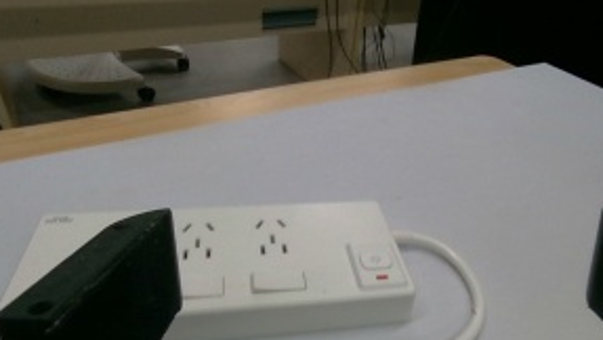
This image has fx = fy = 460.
distance camera to the surface at x=38, y=47 ... 1.33 metres.
viewer distance to the surface at x=583, y=183 ... 0.40 metres.
the surface at x=95, y=89 ↔ the surface at x=423, y=57 distance ... 1.20 metres.
spatial distance the surface at x=22, y=108 to the surface at x=368, y=124 ... 1.66 metres.
